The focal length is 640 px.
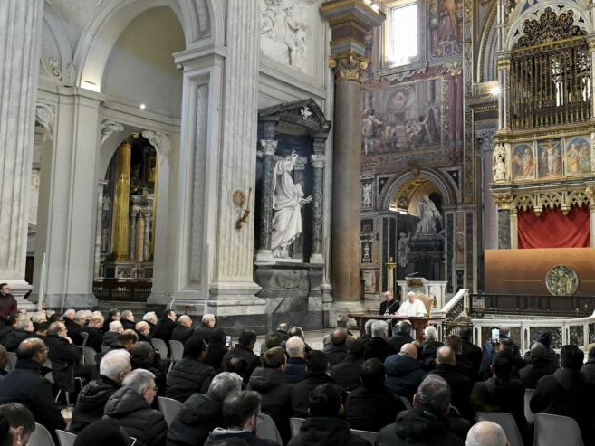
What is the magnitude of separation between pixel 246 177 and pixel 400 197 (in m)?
10.9

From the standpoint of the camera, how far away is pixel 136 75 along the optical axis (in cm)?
1520

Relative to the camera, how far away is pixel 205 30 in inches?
462

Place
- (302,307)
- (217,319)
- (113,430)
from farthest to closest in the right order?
(302,307), (217,319), (113,430)

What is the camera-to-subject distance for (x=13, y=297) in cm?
817

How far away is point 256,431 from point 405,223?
1843 cm

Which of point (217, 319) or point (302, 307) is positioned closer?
point (217, 319)

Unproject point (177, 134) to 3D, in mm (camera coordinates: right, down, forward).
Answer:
(-2880, -2163, 16009)

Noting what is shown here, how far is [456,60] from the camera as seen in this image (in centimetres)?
1954

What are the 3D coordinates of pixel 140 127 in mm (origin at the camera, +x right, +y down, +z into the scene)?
(-3570, -2223, 15312)

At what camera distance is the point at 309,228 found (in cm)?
1353

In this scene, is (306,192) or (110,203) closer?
(306,192)

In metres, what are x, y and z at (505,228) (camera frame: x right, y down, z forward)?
(5.14, 0.14, 15.25)

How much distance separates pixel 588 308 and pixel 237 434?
371 inches

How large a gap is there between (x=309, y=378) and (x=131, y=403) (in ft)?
3.99

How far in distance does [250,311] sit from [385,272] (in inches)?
408

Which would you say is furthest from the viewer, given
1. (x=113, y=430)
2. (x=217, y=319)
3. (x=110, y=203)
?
(x=110, y=203)

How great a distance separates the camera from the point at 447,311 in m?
10.9

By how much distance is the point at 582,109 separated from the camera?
14.1 meters

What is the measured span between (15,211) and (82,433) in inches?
279

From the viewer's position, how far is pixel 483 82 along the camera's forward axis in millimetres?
18780

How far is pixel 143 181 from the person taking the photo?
65.2ft
